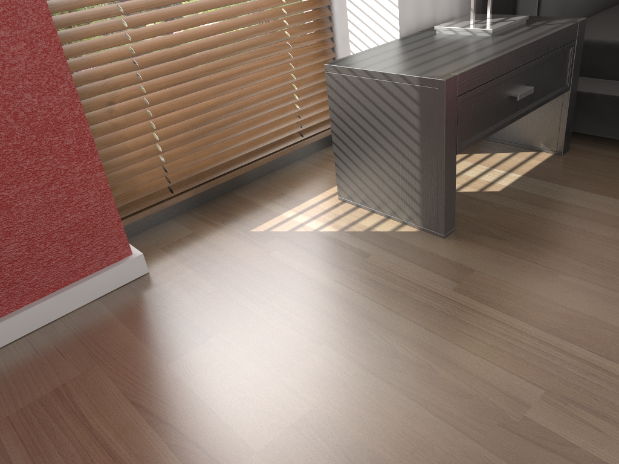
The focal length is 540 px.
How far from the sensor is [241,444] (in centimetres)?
93

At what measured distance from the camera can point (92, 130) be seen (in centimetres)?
144

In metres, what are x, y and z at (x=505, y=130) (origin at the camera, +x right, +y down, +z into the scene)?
(0.69, -0.36, 1.89)

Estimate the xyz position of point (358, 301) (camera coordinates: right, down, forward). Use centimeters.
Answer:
(11, 16, 124)

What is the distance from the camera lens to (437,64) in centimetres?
133

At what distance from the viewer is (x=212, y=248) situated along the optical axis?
1531mm

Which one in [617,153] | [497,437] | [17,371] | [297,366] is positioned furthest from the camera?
[617,153]

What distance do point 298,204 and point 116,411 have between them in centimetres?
86

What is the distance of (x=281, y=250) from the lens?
147 cm

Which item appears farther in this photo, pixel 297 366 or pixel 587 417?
pixel 297 366

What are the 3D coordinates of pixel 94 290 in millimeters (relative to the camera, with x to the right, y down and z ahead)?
(-547, 150, 1366)

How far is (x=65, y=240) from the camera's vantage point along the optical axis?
130 cm

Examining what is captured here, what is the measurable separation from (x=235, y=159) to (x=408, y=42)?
0.66 meters

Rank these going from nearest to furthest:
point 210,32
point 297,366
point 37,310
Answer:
1. point 297,366
2. point 37,310
3. point 210,32

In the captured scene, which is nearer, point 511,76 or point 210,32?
point 511,76

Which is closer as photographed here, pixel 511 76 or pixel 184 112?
pixel 511 76

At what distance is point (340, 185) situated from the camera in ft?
5.44

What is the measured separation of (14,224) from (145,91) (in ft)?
1.69

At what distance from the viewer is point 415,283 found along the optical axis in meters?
1.27

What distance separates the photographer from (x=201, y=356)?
114 cm

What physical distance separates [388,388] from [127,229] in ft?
3.22

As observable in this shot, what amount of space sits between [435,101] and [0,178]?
38.8 inches

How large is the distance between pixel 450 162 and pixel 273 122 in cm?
73
